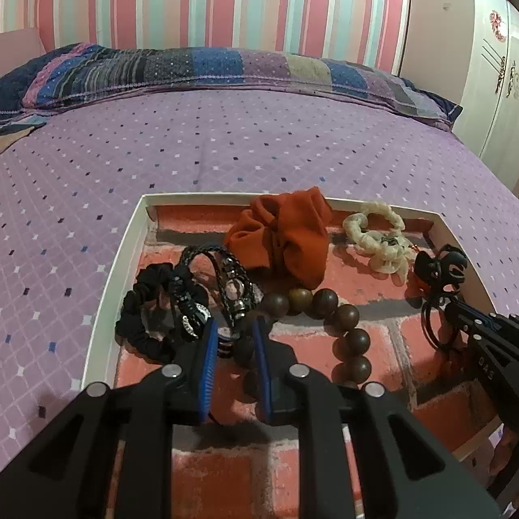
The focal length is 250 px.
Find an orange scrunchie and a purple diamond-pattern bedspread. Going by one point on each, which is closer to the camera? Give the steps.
Orange scrunchie: at (281, 234), depth ≈ 16.4 cm
Purple diamond-pattern bedspread: at (198, 139), depth ≈ 36.8 cm
Depths: 16.4 < 36.8
Closer: orange scrunchie
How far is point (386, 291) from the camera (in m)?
0.189
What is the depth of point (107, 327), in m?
0.137
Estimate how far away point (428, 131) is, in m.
0.689
